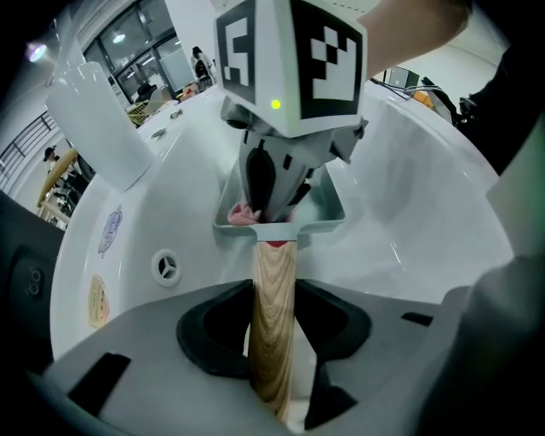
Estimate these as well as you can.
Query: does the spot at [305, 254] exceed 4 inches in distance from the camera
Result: Yes
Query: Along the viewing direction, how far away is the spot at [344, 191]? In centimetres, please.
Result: Approximately 21.7 centimetres
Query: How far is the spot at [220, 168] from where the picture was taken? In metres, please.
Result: Approximately 0.211 metres
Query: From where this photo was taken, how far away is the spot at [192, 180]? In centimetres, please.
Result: Approximately 13.3 centimetres
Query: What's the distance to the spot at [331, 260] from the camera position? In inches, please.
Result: Approximately 6.5 inches
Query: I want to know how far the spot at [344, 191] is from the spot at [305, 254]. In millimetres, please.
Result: Approximately 140 millimetres
